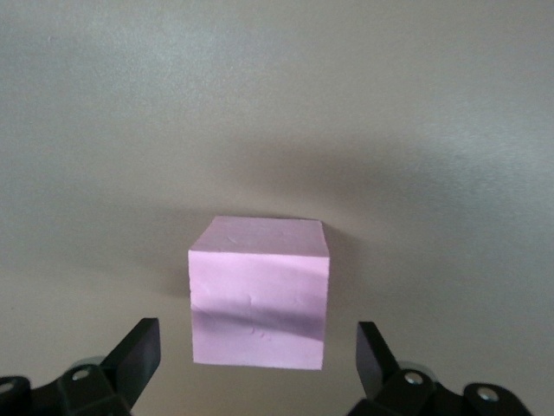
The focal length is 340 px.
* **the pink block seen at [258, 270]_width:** 6.2 cm
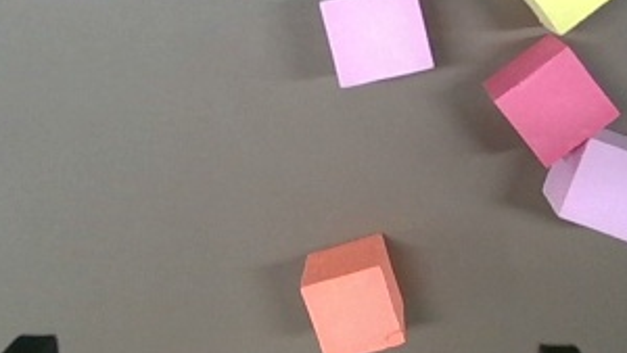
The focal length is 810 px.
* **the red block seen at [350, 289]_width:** 6.5 cm
